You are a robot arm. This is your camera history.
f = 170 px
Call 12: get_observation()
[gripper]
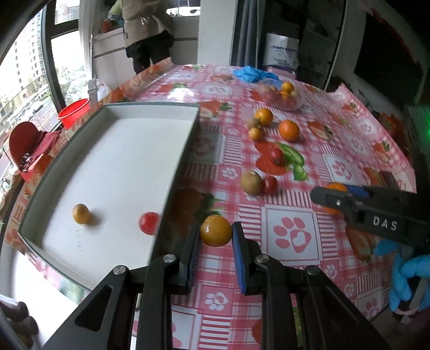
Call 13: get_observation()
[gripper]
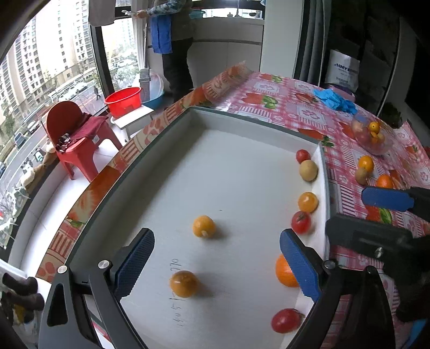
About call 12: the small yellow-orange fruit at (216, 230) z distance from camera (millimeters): 111
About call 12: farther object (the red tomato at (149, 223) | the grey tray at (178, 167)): grey tray
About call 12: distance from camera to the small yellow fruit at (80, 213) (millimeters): 132
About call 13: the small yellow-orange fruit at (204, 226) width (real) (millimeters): 21
